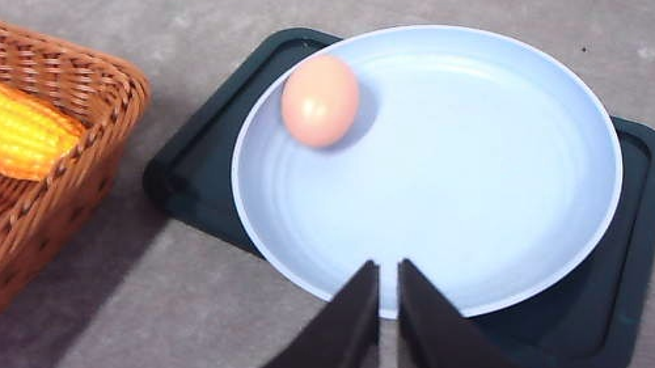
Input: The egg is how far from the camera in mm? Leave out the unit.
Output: 316
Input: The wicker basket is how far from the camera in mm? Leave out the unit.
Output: 249
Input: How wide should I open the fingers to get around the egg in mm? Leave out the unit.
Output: 41
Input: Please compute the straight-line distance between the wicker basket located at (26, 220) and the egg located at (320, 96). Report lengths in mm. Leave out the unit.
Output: 145
